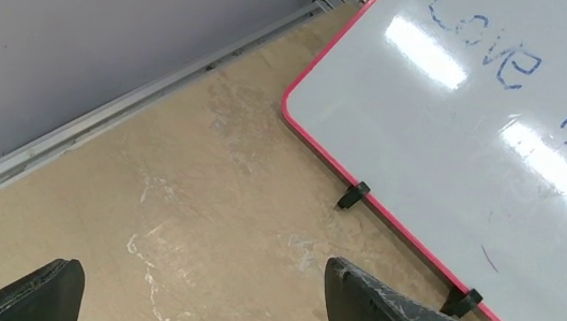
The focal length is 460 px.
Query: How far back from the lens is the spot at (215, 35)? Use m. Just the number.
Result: 0.576
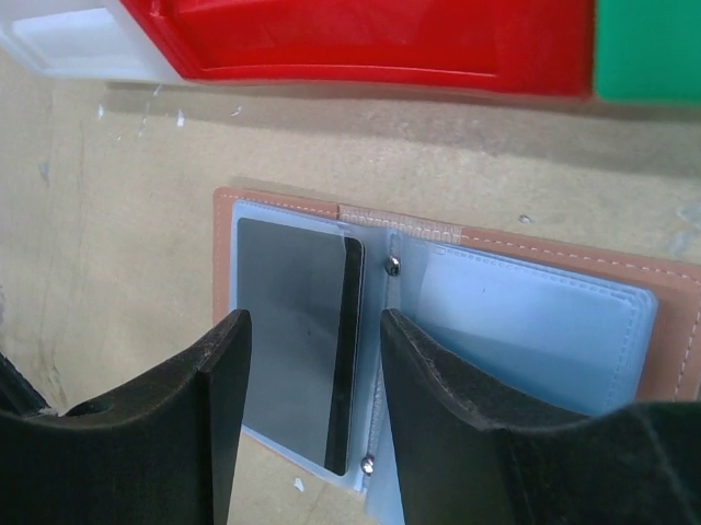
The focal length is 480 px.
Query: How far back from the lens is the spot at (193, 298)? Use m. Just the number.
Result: 0.218
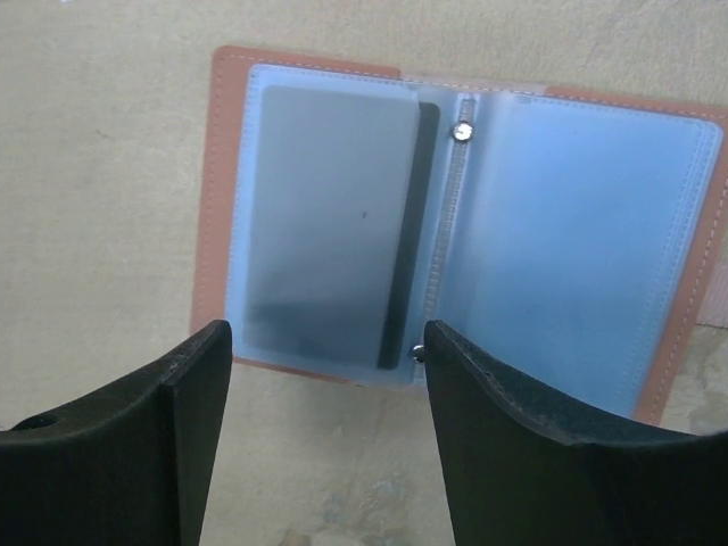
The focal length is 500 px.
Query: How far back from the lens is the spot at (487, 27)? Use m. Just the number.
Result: 0.149
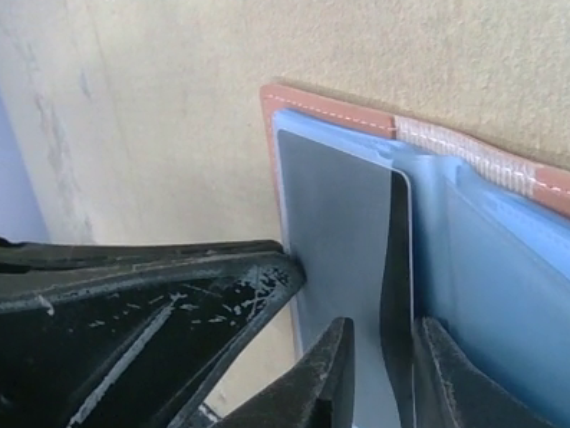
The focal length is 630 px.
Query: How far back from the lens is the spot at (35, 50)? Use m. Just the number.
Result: 0.454
